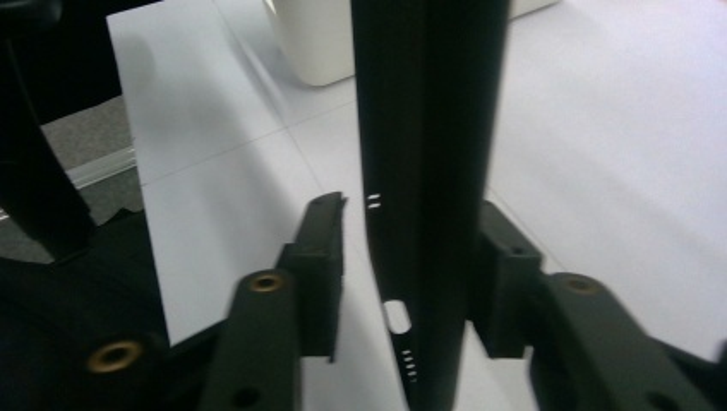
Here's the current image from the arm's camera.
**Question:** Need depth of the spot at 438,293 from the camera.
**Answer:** Maybe 6.8 cm.

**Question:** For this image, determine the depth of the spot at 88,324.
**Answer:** It's 23.1 cm away.

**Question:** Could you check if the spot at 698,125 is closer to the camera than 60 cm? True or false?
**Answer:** true

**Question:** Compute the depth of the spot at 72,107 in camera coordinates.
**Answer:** Approximately 117.2 cm.

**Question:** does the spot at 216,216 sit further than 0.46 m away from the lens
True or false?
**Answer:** false

